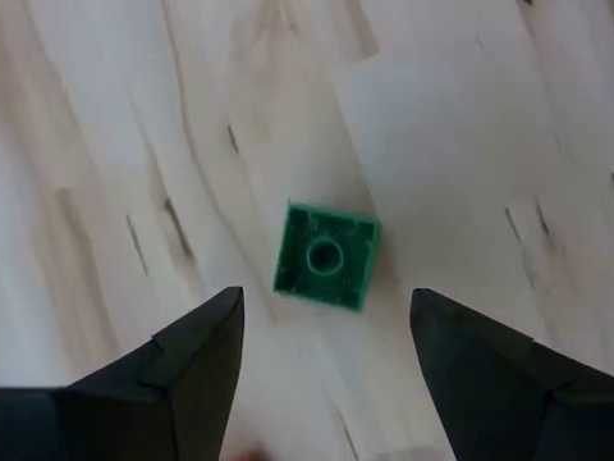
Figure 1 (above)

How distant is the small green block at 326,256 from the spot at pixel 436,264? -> I'd say 4 cm.
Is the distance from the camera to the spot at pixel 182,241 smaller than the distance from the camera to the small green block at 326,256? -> no
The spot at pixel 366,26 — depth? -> 16 cm from the camera.
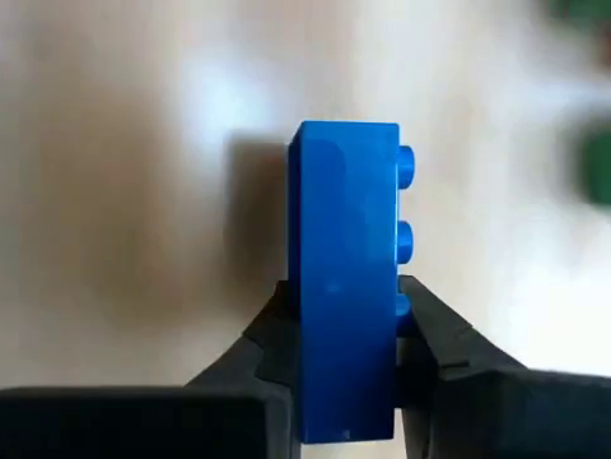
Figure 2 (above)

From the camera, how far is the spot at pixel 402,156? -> I'd estimate 8 cm.
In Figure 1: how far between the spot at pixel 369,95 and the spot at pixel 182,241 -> Looks like 10 cm.
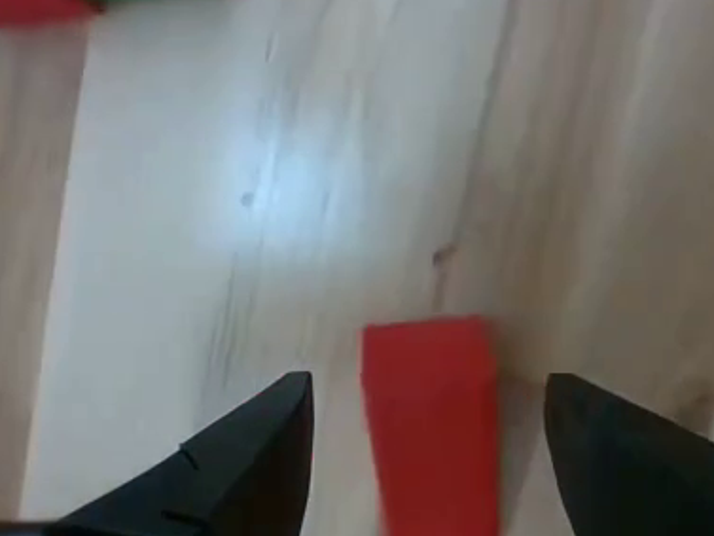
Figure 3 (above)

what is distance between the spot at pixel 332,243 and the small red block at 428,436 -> About 5 cm apart.
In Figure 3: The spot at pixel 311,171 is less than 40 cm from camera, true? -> yes
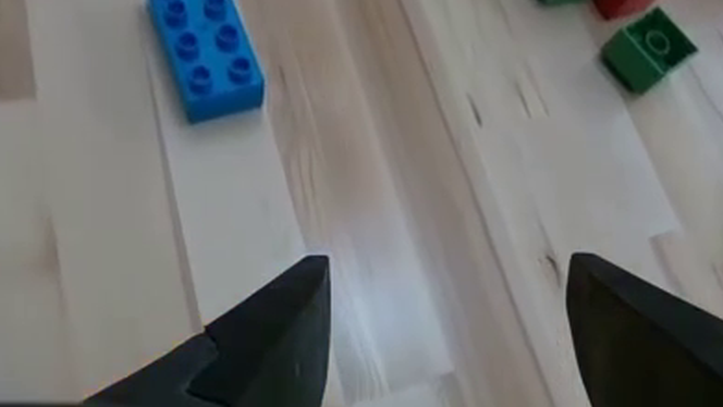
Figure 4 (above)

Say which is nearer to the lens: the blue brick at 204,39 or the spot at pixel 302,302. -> The spot at pixel 302,302 is closer to the camera.
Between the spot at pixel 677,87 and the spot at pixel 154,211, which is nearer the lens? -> It looks like the spot at pixel 154,211 is nearer.
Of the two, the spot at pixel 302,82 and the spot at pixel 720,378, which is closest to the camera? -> The spot at pixel 720,378 is closer.
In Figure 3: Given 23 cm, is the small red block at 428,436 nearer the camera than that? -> yes
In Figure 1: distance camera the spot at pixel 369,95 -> Maybe 16 cm.
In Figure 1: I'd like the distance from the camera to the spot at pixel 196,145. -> Maybe 17 cm.
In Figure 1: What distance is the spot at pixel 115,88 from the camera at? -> Roughly 18 cm from the viewpoint.
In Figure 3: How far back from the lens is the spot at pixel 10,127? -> Estimated at 16 cm.
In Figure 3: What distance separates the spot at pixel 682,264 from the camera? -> The camera is 15 cm from the spot at pixel 682,264.
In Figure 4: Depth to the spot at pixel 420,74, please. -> Estimated at 28 cm.
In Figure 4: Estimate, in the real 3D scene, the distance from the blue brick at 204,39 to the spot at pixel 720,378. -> They're about 22 cm apart.
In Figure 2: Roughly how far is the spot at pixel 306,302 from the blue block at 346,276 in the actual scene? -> My estimate is 1 cm.
